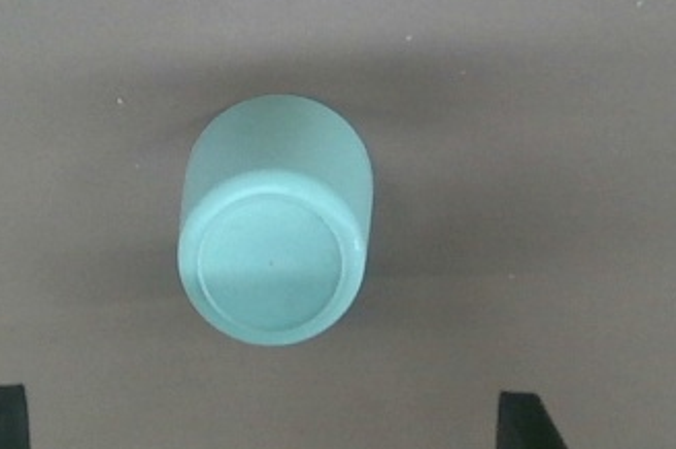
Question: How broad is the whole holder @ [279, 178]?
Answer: 0.056 metres

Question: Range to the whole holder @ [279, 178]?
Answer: 0.235 metres

